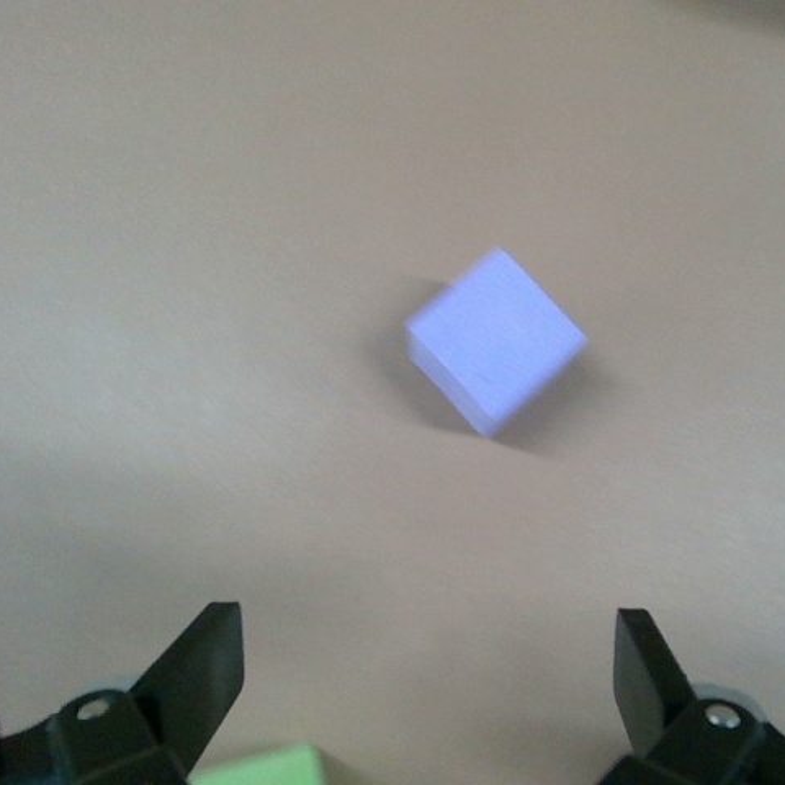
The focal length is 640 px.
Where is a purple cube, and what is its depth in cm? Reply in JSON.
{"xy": [491, 339], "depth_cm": 29.5}
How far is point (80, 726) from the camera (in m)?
0.10
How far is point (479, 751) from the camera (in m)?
0.32
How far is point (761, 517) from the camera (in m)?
0.35
